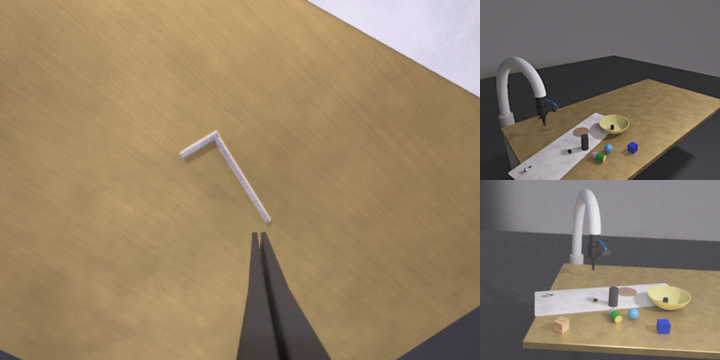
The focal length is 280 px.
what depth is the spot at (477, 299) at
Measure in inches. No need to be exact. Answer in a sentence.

The camera is 8 inches from the spot at (477, 299).

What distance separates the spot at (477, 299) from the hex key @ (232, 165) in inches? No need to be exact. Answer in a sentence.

I'd say 8 inches.

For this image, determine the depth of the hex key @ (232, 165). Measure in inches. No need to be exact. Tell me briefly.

Close to 6 inches.

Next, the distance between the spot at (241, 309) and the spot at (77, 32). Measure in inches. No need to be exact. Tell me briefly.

roughly 8 inches

